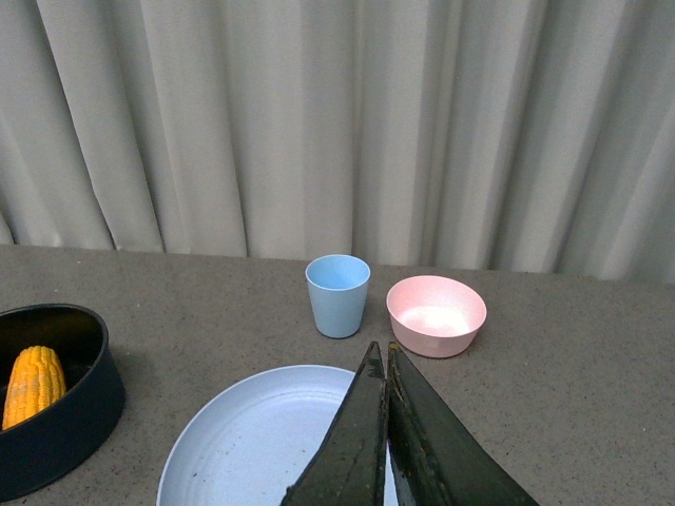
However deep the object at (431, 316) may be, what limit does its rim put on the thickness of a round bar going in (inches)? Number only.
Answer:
4.5
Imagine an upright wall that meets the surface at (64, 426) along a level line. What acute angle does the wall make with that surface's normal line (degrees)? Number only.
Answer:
83
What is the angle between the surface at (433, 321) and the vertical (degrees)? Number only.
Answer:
85
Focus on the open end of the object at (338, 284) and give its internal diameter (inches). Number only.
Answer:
2.8
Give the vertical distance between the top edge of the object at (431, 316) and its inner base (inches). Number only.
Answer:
1.7
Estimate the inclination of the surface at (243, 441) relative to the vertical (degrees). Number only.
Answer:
87
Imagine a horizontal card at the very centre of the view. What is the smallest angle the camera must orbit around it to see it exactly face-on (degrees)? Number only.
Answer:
60
